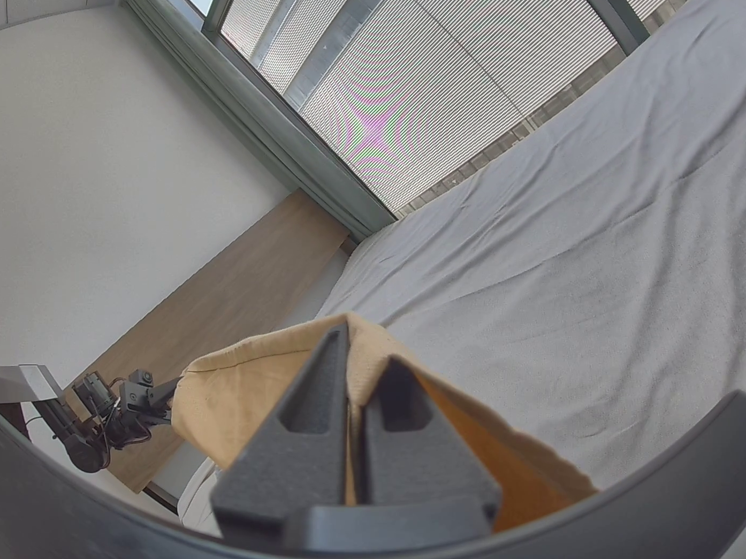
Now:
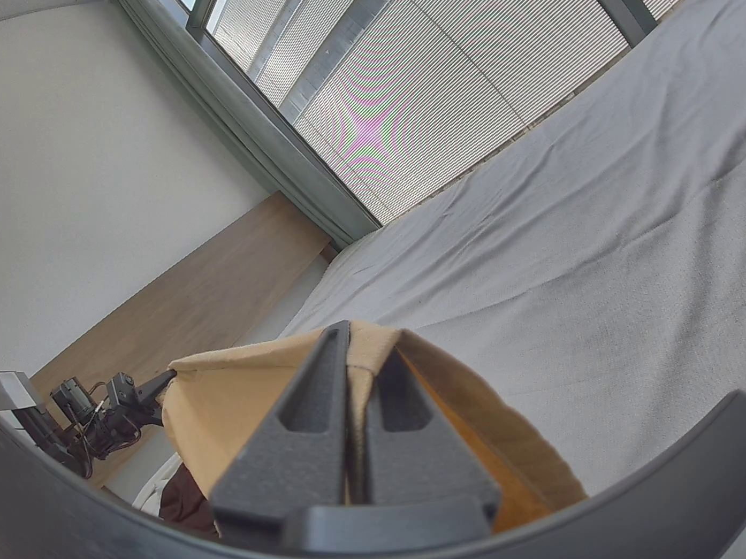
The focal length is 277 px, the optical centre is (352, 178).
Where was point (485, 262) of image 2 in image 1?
[505, 244]
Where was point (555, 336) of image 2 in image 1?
[566, 292]
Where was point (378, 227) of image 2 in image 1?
[394, 219]
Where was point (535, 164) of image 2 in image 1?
[541, 161]
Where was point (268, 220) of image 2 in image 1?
[292, 216]
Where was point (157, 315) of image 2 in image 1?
[196, 310]
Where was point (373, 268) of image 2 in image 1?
[398, 255]
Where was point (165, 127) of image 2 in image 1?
[186, 129]
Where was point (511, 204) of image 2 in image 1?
[523, 196]
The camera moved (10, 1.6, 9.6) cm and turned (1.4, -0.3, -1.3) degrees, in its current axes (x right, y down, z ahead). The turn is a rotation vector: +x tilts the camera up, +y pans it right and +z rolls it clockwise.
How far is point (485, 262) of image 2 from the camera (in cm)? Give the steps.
In image 1: (505, 244)
Lens distortion: too large to triangulate
Depth ≈ 46.2 cm
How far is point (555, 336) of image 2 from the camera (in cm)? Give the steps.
In image 1: (566, 292)
Lens distortion: too large to triangulate
Depth ≈ 23.7 cm
